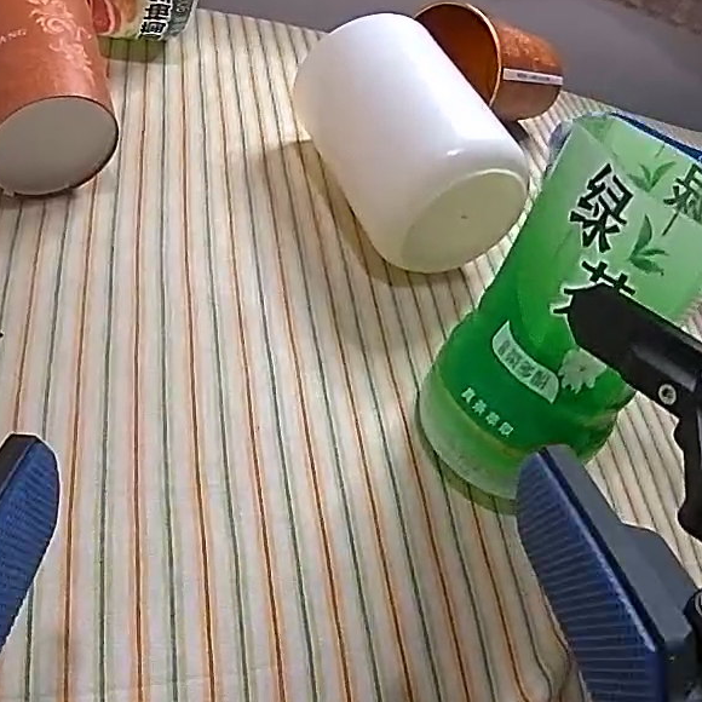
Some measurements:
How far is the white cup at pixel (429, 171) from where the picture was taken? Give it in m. That's 0.268 m.
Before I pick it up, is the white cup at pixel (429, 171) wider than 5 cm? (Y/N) Y.
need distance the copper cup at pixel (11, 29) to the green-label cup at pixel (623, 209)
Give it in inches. It's about 8.4 in.
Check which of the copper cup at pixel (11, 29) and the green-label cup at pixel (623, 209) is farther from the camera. The copper cup is the farther one.
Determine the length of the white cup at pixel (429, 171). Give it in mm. I'd guess 113 mm.
